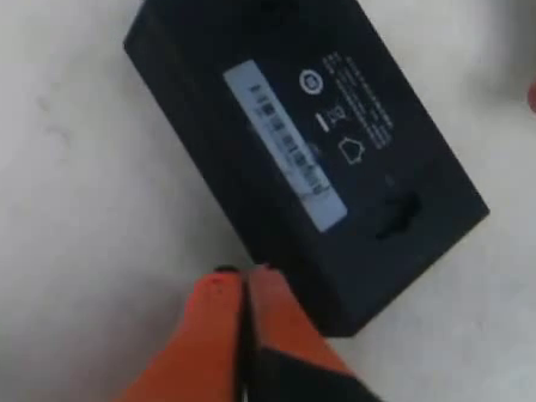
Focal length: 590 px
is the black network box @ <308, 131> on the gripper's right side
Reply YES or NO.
YES

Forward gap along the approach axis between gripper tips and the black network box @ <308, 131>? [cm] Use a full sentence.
For the fingertips to be even with the black network box @ <308, 131>, the arm must advance 2.2 cm.

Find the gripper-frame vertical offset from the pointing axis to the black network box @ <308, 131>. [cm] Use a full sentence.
The TCP, moving up or down in the gripper's own frame to center on the black network box @ <308, 131>, needs to go 3.1 cm up.

